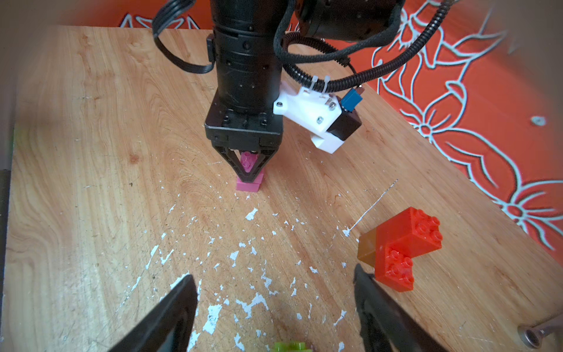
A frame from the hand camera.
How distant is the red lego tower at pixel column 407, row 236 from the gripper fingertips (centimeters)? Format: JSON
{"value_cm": 17.3}
